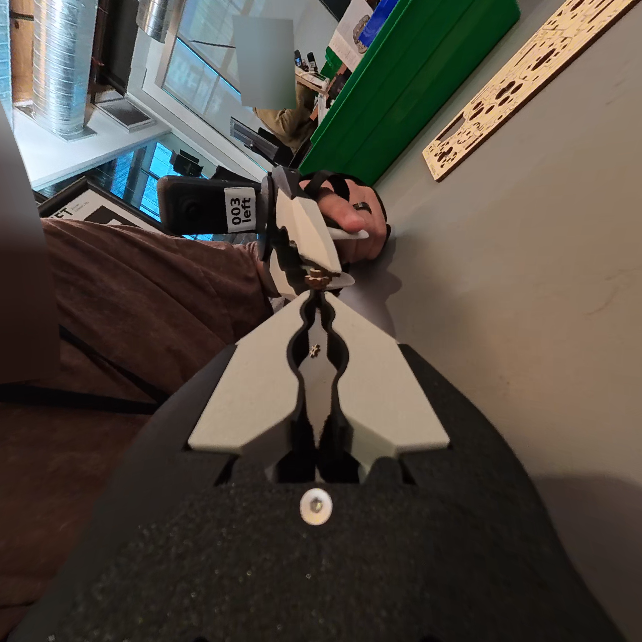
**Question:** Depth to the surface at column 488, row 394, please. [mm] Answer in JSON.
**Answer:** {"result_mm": 128}

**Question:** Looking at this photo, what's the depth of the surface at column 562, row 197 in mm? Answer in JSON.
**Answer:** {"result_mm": 147}

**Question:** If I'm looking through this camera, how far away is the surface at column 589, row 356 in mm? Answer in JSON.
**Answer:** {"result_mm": 104}

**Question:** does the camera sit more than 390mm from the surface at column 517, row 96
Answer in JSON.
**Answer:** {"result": false}

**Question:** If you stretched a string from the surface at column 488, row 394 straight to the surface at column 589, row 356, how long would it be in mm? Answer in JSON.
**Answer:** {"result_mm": 40}

